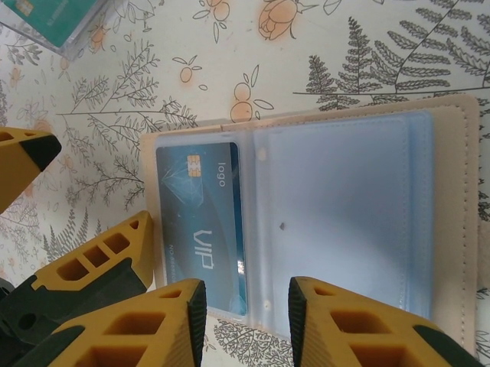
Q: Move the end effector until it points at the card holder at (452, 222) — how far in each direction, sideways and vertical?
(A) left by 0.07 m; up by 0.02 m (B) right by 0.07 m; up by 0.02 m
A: B
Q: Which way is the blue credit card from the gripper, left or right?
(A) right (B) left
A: B
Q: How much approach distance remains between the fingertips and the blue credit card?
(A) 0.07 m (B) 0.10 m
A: A
